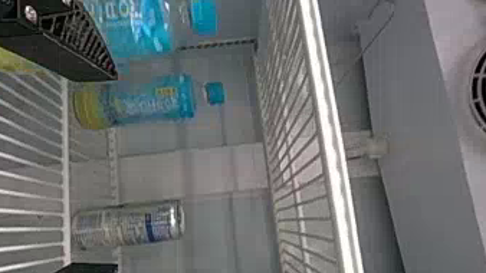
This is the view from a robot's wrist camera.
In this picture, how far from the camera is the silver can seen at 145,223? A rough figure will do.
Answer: Somewhere near 38 cm.
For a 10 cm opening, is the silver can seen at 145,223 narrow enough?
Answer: yes
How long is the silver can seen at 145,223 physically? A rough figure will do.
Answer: I'd say 13 cm.
